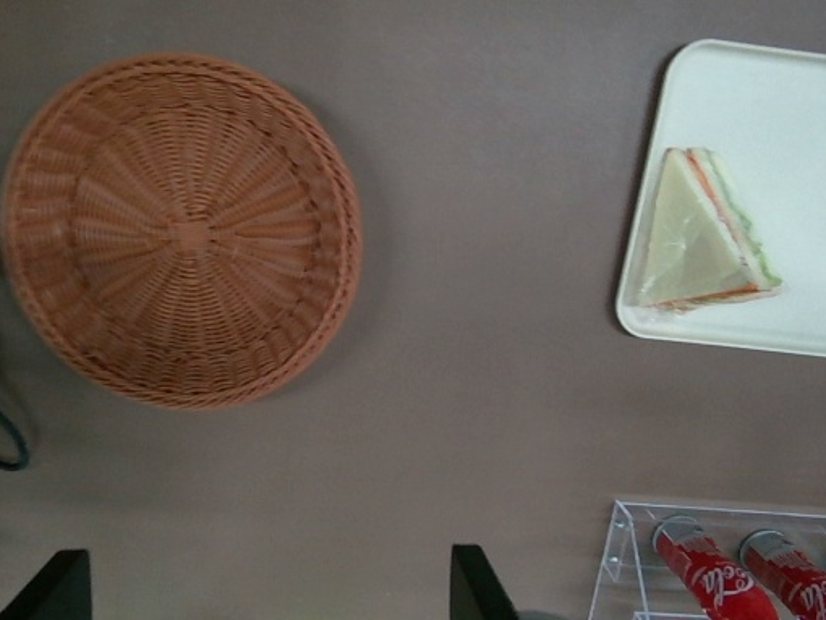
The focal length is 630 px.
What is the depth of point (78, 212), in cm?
54.4
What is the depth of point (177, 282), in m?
0.562
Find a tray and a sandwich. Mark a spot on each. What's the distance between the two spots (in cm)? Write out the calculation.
Tray: pixel (812, 123), depth ≈ 55.8 cm
Sandwich: pixel (695, 235), depth ≈ 56.7 cm
Offset in the image plane ≈ 14.1 cm
Depth offset = 56.7 − 55.8 = 0.9 cm
Straight-line distance = √(offset in the image plane² + depth offset²) = √(14.1² + 0.9²) = 14.1 cm
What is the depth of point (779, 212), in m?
0.576
